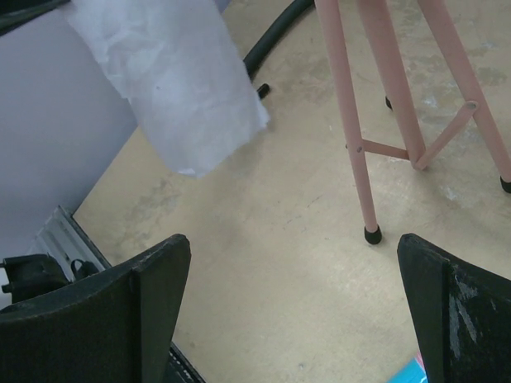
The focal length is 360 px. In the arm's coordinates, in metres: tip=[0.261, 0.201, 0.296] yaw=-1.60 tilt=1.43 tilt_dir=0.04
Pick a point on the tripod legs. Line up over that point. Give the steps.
Tripod legs: at (348, 124)
Spot straight below the gripper: (417, 337)
Gap right in the image: about 0.004 m
Gap up in the image: about 0.130 m
Image right, in the arm's axes = (cos(yaw), sin(yaw)) = (cos(-1.60), sin(-1.60)) = (-0.029, -1.000)
Image up, in the arm's axes = (-sin(yaw), cos(yaw)) = (1.000, -0.029)
Move = gap right * image right + gap up * image up = 0.004 * (-0.029, -1.000) + 0.130 * (1.000, -0.029) = (0.130, -0.008) m
Target = tip + move = (0.261, 0.201) + (0.130, -0.008) = (0.391, 0.193) m
Length of the move = sqrt(0.130^2 + (-0.008)^2) = 0.130 m
Lined up before the move (within 0.02 m)? 0.130 >= 0.02, so no
